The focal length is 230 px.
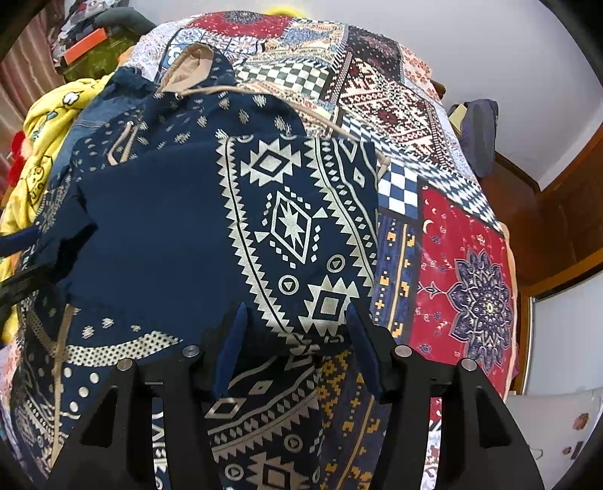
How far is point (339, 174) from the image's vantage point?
0.466ft

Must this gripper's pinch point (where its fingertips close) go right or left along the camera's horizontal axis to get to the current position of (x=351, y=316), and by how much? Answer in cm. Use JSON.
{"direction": "right", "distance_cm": 2.7}

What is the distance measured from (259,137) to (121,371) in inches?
6.02

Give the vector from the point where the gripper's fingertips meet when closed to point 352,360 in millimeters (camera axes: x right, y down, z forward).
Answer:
(38, 37, 9)

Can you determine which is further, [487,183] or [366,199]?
[487,183]

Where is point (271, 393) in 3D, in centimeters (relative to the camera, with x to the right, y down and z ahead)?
(-1.3, 8.1, 11.3)

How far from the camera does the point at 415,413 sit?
4.6 centimetres

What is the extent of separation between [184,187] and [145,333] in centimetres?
10.3

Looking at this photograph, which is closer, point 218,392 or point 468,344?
point 218,392

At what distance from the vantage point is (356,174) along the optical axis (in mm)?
143

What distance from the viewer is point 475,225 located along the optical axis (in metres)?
0.195

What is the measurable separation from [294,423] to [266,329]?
5.8 centimetres

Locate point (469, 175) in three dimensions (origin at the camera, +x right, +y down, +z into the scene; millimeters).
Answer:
(274, -115, 275)

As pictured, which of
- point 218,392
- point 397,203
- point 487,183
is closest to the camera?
point 218,392

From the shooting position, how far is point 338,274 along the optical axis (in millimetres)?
129

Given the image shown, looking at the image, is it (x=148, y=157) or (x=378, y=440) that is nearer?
(x=378, y=440)

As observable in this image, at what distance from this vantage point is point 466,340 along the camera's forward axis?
0.452 feet

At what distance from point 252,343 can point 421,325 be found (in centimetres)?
11.9

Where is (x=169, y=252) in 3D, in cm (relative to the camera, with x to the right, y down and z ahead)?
(-7.9, 0.2, 13.4)

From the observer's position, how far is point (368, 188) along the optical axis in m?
0.141

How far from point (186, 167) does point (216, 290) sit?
8.7cm

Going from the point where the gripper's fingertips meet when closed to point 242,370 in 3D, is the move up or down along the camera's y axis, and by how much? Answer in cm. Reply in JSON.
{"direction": "down", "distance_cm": 3.4}

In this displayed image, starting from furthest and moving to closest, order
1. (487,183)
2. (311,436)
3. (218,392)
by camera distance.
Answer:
(487,183) > (311,436) > (218,392)

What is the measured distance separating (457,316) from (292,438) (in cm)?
14.9

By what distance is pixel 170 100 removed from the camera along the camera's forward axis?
7.06 inches

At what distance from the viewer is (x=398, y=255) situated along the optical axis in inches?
6.51

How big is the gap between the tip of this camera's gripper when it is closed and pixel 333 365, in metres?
0.047
